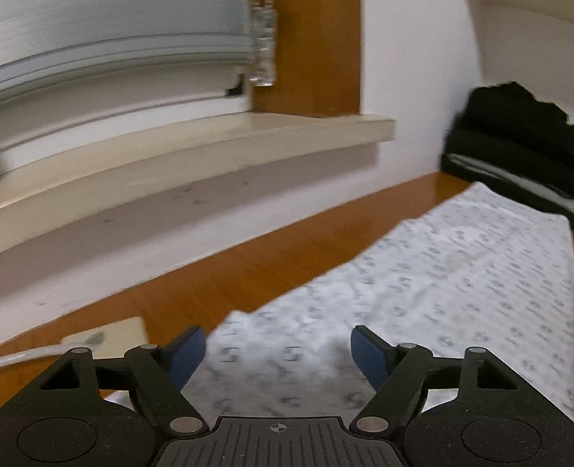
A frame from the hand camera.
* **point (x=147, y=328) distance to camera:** 19.8 cm
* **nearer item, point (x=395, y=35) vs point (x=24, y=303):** point (x=24, y=303)
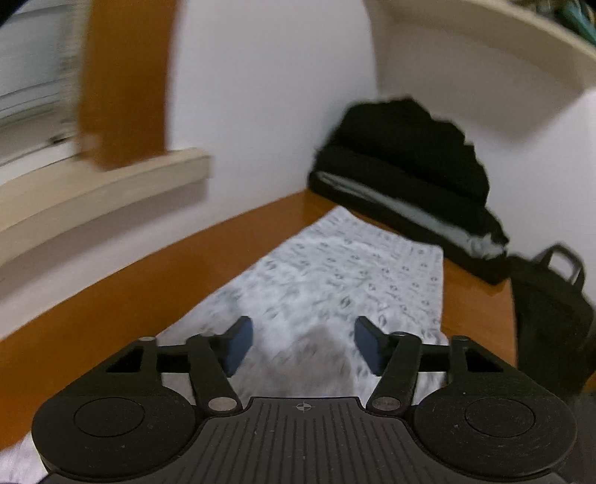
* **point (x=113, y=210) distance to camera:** 17.1 cm
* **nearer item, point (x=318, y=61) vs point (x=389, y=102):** point (x=318, y=61)
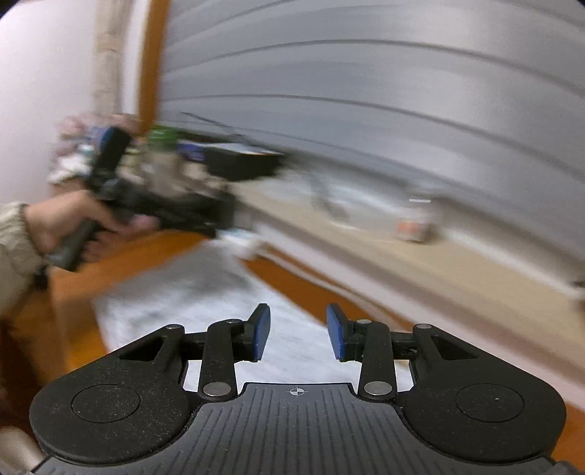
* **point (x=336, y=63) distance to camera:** 39.1 cm
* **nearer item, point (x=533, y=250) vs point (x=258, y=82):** point (x=533, y=250)
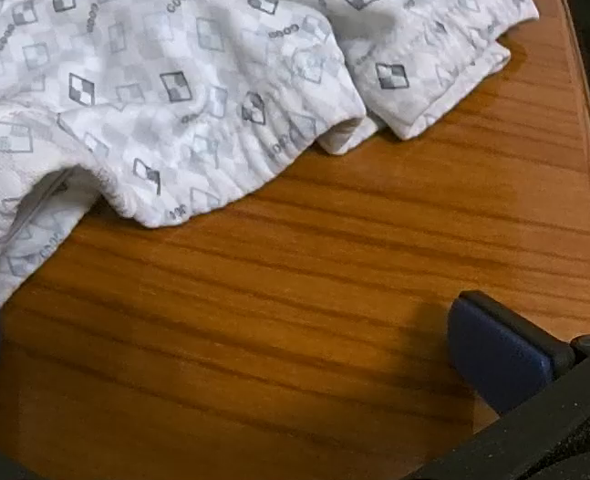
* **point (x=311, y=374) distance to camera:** 14.7 cm
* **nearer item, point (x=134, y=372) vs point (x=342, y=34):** point (x=134, y=372)
